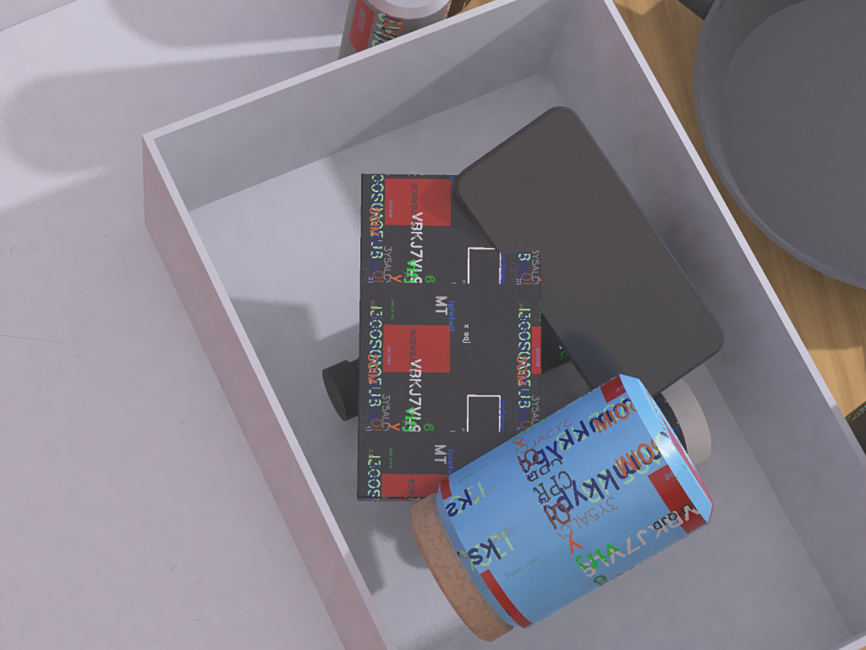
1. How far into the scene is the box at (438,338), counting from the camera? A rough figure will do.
0.91 meters
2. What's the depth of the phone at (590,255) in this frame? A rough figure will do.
0.92 meters
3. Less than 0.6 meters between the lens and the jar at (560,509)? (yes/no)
No
